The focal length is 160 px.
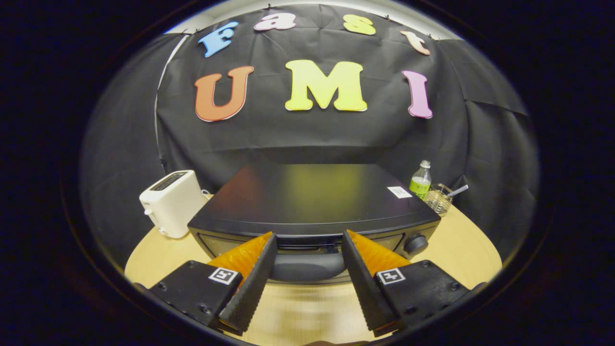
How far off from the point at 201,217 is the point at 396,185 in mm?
300

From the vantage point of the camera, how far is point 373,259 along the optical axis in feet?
0.289

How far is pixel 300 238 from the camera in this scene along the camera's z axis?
0.144 metres

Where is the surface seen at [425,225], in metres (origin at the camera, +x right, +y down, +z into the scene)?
(0.145, 0.066, 0.152)

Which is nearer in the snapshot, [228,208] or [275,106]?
[228,208]

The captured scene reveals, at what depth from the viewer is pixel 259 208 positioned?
7.33 inches

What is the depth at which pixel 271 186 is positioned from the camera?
0.811ft

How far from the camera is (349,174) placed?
295 millimetres

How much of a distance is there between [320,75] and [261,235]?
28.12 inches

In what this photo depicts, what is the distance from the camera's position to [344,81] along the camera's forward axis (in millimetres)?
552

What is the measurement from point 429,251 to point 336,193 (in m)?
0.348

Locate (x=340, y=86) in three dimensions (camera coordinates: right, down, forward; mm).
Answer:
(127, -460, 558)

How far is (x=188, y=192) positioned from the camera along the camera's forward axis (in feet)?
1.205

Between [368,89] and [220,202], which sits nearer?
[220,202]

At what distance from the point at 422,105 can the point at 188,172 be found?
1.035 meters

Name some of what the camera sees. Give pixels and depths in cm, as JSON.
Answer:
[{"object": "black toaster oven", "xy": [314, 202], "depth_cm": 20.3}, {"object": "door handle", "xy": [305, 266], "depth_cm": 11.0}]

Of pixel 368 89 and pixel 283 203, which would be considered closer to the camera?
pixel 283 203
